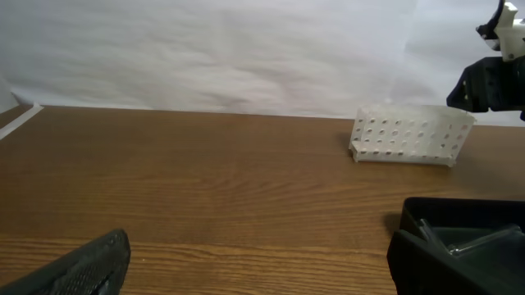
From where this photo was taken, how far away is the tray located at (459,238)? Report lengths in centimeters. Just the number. 32
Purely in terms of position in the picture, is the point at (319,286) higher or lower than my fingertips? lower
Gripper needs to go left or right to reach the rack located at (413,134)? right
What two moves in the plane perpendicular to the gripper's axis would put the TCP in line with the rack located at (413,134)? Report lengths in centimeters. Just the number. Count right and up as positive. (+25, -10)
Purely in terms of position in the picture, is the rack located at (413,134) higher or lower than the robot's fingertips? higher
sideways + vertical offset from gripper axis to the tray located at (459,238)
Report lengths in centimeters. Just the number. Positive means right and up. (+24, -17)
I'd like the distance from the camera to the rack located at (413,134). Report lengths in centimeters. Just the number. 45
